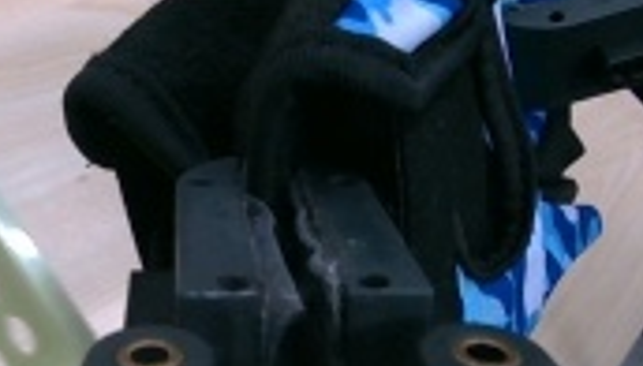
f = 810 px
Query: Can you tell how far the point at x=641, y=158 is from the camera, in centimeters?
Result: Close to 51.4 cm.
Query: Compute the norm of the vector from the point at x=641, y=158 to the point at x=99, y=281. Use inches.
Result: 14.5 in
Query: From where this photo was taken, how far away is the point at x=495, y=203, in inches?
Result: Around 5.0 in.
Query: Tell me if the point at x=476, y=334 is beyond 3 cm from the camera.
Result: yes
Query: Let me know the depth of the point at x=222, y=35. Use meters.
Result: I'd say 0.112 m.
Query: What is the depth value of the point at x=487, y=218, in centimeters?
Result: It's about 12.7 cm away.
